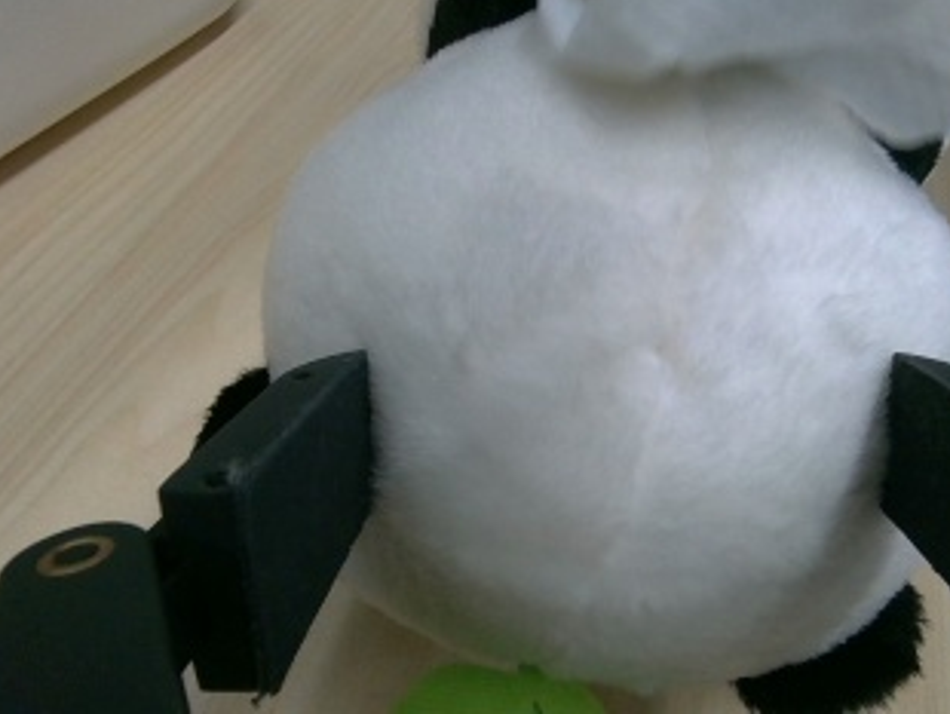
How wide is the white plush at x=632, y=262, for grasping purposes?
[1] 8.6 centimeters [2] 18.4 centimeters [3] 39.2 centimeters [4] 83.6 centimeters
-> 1
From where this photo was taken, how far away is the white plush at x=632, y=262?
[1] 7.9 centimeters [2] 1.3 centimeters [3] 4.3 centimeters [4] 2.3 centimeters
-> 1
